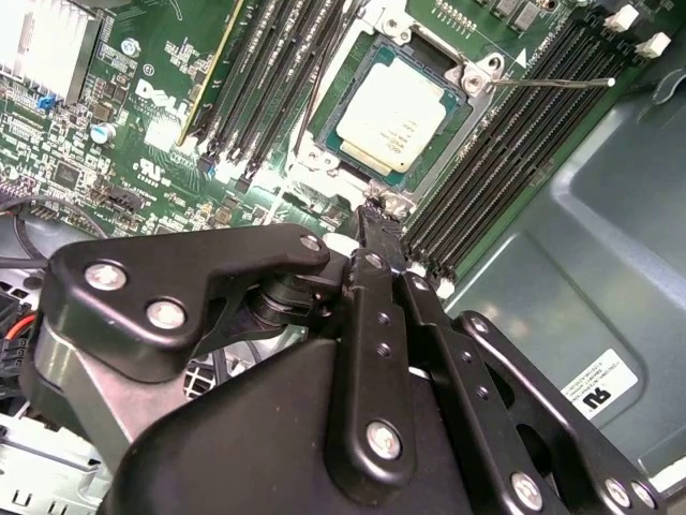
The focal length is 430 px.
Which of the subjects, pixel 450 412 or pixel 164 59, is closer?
pixel 450 412

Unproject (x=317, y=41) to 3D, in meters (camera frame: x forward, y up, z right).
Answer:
(0.193, 0.098, -0.011)

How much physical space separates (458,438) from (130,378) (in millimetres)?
58

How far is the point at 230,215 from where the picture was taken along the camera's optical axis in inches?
9.27

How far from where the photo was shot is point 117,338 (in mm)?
63

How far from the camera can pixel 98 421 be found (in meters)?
0.064

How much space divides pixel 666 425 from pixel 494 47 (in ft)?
0.540

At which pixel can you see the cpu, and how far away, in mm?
(394,113), 202 mm

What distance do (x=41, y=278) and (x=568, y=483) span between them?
1.013ft

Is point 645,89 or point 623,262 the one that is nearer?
point 623,262

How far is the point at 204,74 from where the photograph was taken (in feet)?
0.658

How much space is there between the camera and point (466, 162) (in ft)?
0.719

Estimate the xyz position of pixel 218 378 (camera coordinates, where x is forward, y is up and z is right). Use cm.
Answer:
(21.4, -6.2, -6.3)

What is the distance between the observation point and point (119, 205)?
0.762 ft

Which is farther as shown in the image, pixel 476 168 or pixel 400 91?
pixel 476 168

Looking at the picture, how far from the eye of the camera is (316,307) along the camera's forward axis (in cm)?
11.5

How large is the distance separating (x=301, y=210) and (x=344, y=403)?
17.5cm

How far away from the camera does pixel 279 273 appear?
10.4 cm
